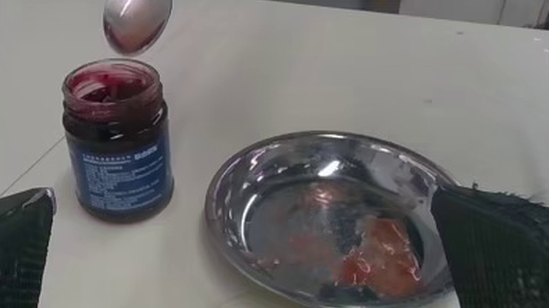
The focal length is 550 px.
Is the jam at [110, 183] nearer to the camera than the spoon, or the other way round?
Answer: the spoon
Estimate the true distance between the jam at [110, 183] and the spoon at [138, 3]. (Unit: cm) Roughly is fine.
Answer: around 10 cm
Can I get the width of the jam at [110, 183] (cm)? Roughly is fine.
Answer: around 5 cm
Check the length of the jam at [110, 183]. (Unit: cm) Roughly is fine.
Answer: around 9 cm
